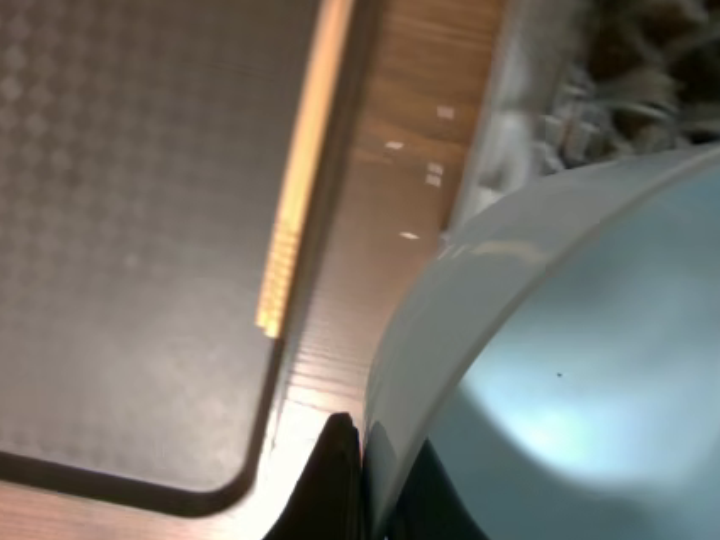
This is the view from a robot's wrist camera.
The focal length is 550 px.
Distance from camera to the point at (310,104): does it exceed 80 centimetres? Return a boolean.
false
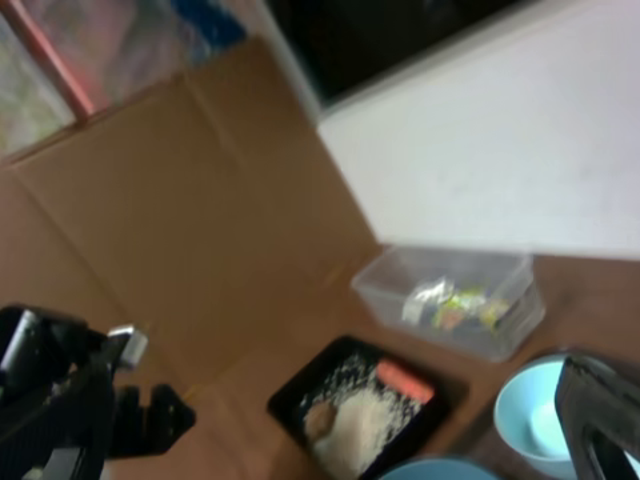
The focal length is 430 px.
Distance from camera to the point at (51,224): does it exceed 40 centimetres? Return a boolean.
true
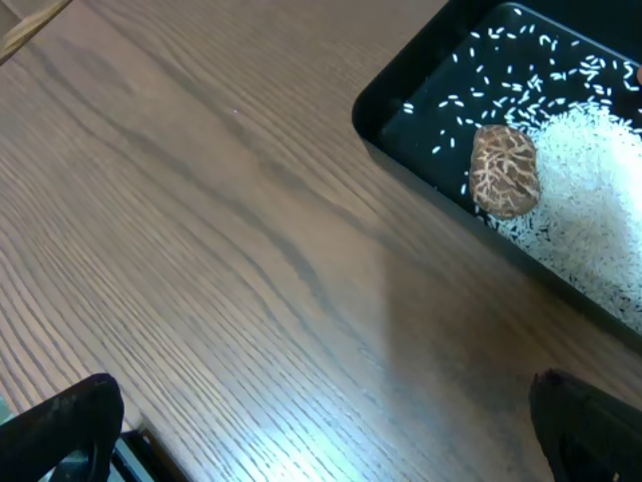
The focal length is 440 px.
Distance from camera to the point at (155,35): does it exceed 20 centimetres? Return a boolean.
true
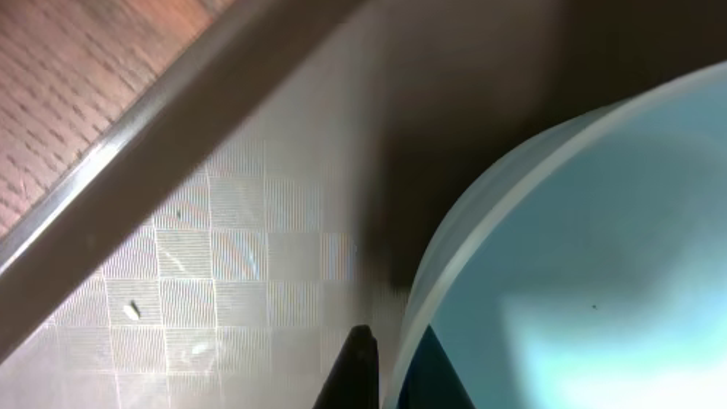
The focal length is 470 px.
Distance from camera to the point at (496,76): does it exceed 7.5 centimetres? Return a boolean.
true
